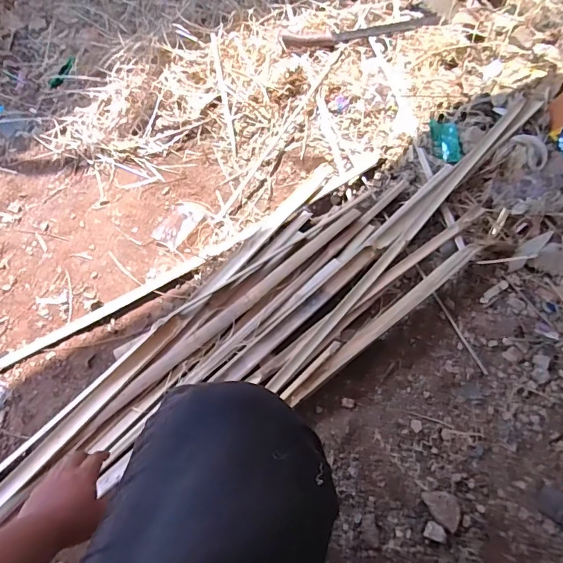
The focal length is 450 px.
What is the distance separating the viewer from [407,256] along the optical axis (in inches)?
34.63

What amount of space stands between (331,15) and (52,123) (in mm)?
753

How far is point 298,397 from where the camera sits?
75.7 centimetres

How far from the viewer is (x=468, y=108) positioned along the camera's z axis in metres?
1.02

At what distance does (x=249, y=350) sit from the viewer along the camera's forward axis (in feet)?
2.64

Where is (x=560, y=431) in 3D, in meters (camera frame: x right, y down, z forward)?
(0.472, 0.254, 0.763)

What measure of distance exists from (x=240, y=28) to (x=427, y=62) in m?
0.47

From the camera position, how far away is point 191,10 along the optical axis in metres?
1.19

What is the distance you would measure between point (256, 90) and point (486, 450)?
910 millimetres

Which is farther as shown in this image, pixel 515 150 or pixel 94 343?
pixel 515 150

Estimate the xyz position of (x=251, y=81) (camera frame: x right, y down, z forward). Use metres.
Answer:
(-0.073, -0.482, 1.100)

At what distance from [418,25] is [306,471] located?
1.14 meters

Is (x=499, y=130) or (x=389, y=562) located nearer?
(x=389, y=562)

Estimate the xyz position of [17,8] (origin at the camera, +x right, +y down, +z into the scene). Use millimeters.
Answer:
(-748, -773, 1297)

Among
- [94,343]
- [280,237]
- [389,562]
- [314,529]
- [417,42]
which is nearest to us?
[314,529]

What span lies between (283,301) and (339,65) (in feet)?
2.08

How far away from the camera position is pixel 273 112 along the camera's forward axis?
3.579 ft

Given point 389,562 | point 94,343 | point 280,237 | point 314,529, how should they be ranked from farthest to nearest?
point 280,237, point 94,343, point 389,562, point 314,529

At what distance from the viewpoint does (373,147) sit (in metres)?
1.03

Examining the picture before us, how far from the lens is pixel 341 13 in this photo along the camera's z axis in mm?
1185

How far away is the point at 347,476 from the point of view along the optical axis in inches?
28.86

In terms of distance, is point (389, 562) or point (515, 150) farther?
point (515, 150)

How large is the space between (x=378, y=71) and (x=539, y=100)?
14.21 inches
